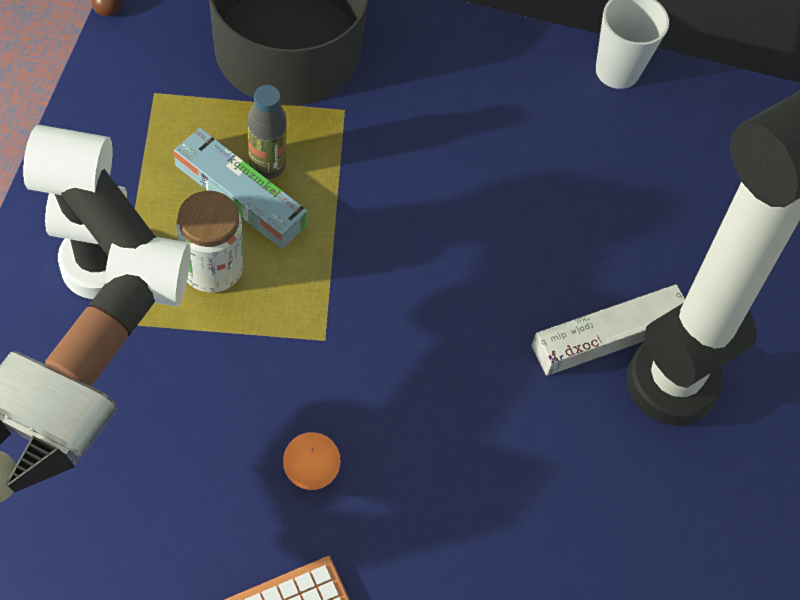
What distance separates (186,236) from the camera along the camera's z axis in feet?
5.078

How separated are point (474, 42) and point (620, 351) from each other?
485mm

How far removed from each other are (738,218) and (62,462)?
68.4 cm

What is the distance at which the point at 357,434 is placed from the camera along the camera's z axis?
157.4 cm

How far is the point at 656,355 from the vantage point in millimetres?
1534

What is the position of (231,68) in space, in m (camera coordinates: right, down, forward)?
(-0.215, -0.295, 1.760)

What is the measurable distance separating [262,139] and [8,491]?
0.542 metres

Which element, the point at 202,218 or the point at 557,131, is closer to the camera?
the point at 202,218

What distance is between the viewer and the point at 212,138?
5.600 feet

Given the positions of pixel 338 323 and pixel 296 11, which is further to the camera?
pixel 296 11

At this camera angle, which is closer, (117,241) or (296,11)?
(117,241)

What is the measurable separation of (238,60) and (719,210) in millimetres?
638

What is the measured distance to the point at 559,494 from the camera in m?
1.559

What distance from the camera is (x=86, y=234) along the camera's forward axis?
1515mm

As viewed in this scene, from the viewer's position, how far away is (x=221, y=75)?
1797 mm

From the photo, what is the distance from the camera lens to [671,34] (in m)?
2.058

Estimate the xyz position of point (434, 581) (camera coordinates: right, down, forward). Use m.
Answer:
(0.037, 0.306, 1.500)
